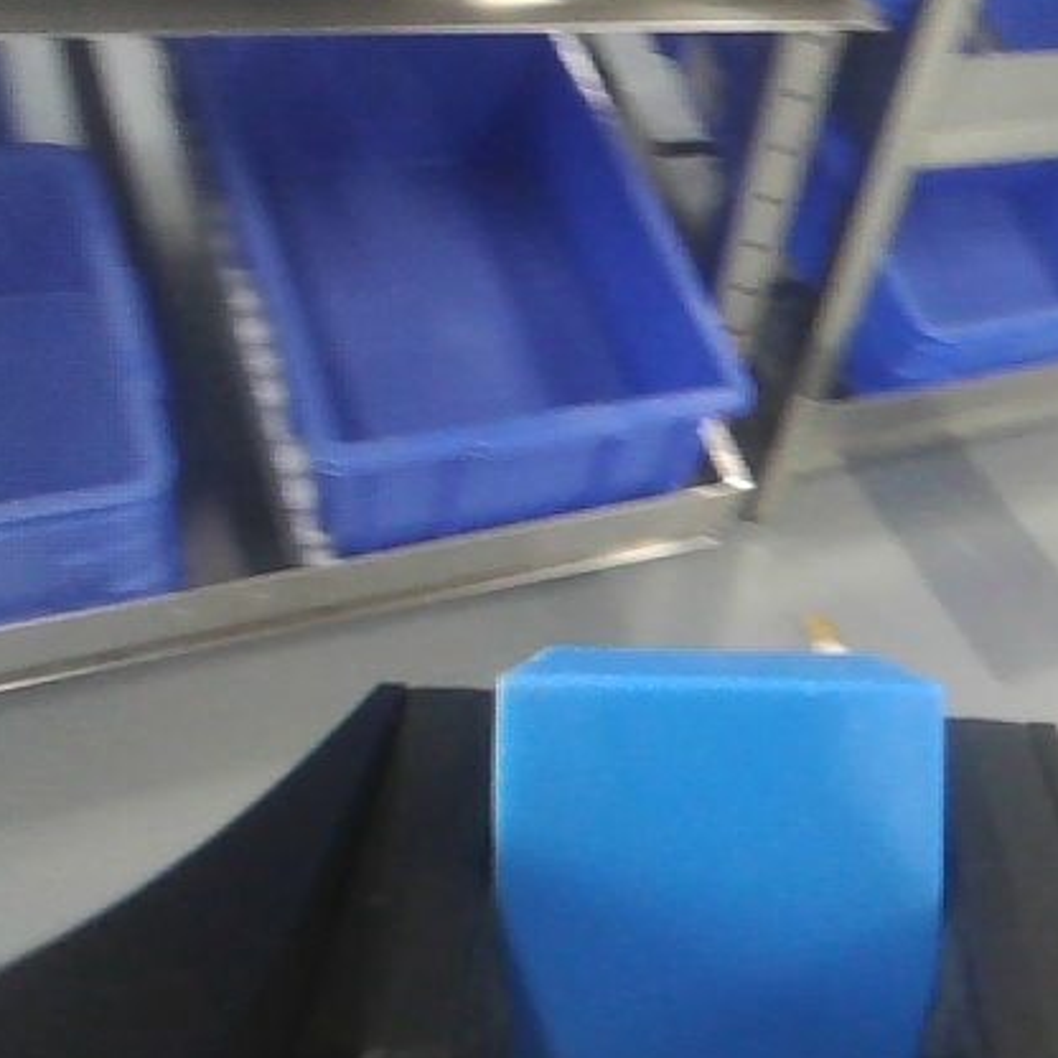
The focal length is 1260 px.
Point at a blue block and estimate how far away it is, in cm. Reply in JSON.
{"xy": [721, 817], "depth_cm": 9.6}
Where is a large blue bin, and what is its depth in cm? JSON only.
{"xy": [1018, 263], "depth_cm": 145.2}
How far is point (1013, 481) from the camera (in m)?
1.333
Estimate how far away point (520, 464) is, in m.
1.137
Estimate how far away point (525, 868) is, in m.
0.096
